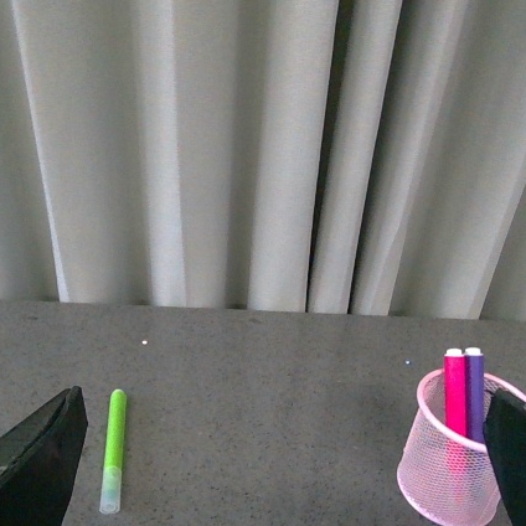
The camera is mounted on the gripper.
Left/right offset of the purple pen with respect to the end effector?
A) left by 163 millimetres B) right by 163 millimetres
Answer:
B
remaining fingertip advance to the purple pen?
A) 97 millimetres B) 451 millimetres C) 209 millimetres D) 974 millimetres
Answer:
C
